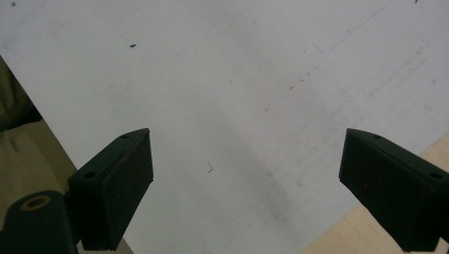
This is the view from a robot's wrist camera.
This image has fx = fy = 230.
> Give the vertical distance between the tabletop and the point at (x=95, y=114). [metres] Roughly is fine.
0.00
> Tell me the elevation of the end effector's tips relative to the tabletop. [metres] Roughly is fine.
0.10
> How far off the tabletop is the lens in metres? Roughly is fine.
0.21
